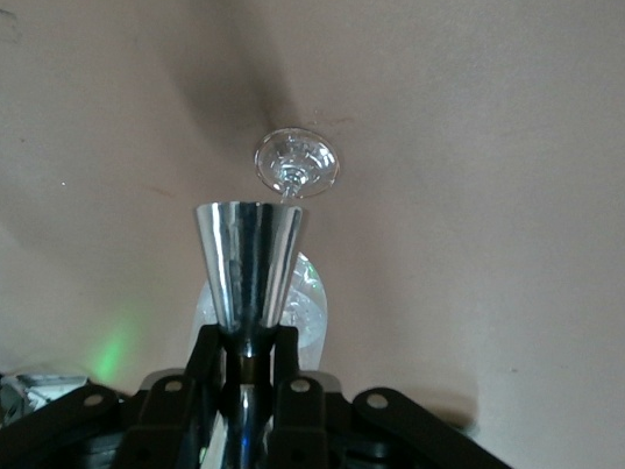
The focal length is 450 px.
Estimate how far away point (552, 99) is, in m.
0.29
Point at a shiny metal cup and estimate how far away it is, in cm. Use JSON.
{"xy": [250, 237], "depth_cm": 13.9}
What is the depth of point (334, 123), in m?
0.33
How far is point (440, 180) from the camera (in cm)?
35.3
